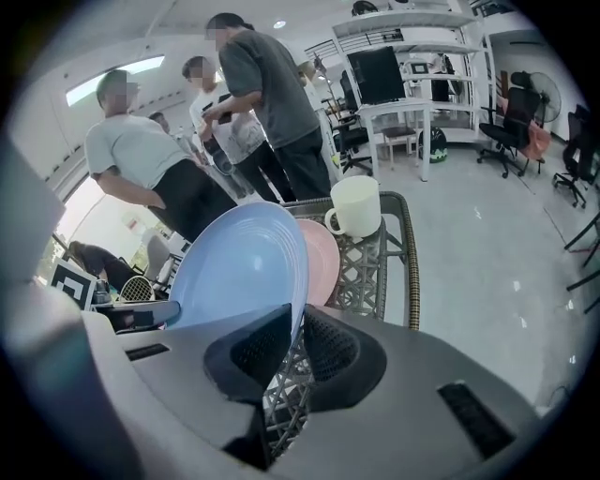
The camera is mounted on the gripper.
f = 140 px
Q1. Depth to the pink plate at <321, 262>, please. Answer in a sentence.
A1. As far as I can tell, the pink plate at <321, 262> is 25.1 cm from the camera.

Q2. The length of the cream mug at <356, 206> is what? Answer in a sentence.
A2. The estimated length of the cream mug at <356, 206> is 11.5 cm.

